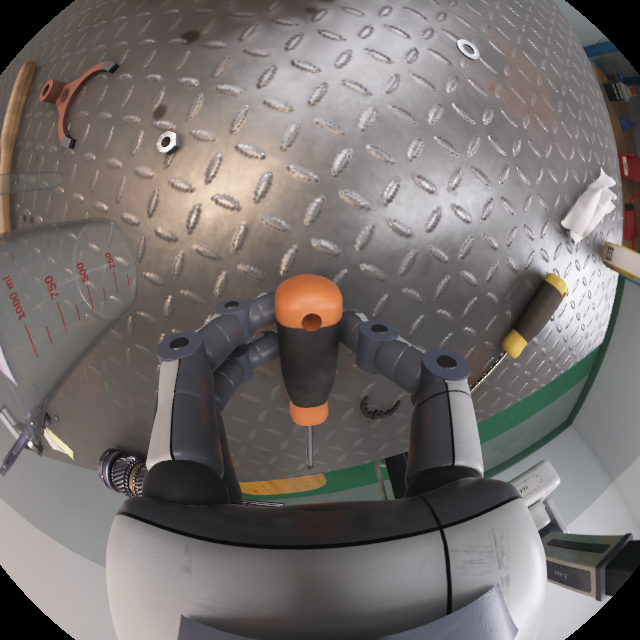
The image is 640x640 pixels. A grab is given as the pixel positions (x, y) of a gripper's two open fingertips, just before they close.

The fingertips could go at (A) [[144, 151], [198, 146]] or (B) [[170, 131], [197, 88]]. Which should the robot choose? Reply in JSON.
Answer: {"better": "A", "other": "finger_hits_object"}

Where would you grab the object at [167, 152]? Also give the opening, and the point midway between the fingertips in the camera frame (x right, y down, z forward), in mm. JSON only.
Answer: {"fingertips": [[159, 166], [183, 120]], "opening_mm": 39, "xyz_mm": [-110, -130, 121]}

